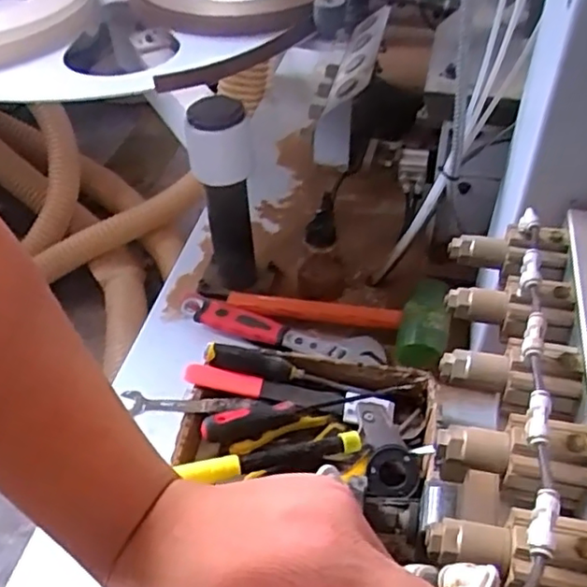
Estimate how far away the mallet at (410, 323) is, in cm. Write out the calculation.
Edges: (223, 299), (449, 289)
Actual size ~ 31.7 cm
Apparent size = sqrt((449 - 223)**2 + (299 - 289)**2) = 226 px
Focal length ~ 620 px
Distance from the camera = focal length * actual size / apparent size = 620 * 31.7 / 226 = 87.0 cm
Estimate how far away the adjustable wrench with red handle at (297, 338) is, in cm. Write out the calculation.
Edges: (181, 308), (387, 358)
Actual size ~ 29.5 cm
Apparent size = sqrt((387 - 181)**2 + (358 - 308)**2) = 212 px
Distance from the camera = focal length * actual size / apparent size = 620 * 29.5 / 212 = 86.3 cm
